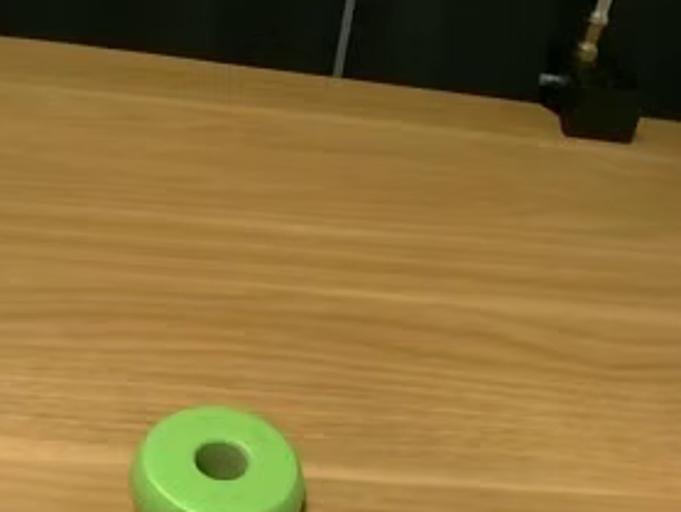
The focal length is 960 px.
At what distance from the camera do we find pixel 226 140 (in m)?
0.514

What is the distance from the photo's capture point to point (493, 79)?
0.705m

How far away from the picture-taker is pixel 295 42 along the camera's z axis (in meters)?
0.667

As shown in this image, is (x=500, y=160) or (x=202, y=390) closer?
(x=202, y=390)

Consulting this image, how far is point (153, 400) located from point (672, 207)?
1.121ft

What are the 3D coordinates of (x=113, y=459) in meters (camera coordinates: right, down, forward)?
(-0.074, 0.066, 0.305)

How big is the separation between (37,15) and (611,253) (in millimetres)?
398

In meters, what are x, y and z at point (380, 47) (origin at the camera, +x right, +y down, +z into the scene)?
(0.027, -0.146, 0.679)

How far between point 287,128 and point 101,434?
268mm

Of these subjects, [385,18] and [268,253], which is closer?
[268,253]

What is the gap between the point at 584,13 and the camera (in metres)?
0.685

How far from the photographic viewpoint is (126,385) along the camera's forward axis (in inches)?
13.19

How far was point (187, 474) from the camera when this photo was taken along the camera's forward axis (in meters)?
0.280

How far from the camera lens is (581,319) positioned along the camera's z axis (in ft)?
1.425

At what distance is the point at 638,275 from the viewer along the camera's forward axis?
477 millimetres

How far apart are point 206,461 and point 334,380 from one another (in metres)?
0.080

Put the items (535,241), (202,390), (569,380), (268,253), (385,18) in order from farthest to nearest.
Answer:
1. (385,18)
2. (535,241)
3. (268,253)
4. (569,380)
5. (202,390)

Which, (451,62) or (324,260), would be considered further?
(451,62)

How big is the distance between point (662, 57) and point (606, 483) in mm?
472

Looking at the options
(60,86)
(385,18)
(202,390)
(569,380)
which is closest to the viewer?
(202,390)

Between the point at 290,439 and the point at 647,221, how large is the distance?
0.282 metres

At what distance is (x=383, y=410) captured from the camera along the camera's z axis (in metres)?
0.354

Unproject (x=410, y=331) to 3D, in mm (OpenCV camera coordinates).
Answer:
(28, 31, 398)
